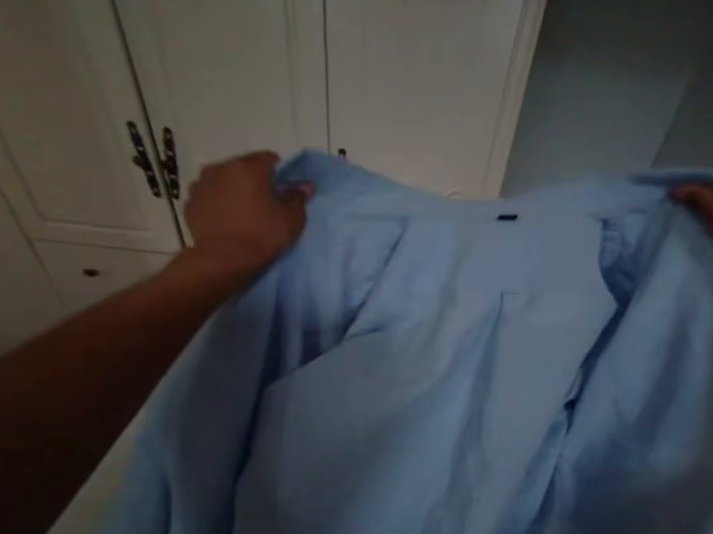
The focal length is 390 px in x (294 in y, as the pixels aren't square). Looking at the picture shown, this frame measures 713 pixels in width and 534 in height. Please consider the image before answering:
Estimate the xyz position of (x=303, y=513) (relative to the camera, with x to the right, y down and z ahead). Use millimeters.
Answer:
(-48, 260, 282)

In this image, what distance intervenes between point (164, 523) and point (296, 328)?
0.756 feet

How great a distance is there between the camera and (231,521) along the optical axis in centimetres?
29.3

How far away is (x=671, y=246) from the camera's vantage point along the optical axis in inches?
11.63

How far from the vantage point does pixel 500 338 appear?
0.980ft

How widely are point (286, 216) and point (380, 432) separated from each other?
22.9cm

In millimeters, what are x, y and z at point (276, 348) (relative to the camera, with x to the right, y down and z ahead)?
(-65, 90, 335)

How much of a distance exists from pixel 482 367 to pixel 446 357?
0.033m

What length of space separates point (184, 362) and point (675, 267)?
0.414 m

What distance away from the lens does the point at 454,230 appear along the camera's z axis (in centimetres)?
35.4

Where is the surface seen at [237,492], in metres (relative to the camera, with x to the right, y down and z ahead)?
(-0.098, 0.240, 0.300)

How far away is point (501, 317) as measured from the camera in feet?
1.001

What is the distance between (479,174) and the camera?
113.3cm

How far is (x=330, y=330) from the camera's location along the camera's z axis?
37.0cm

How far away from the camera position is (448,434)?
284mm

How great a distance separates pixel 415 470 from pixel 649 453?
0.667ft

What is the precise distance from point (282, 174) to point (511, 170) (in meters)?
0.947

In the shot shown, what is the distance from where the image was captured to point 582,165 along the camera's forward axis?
50.45 inches
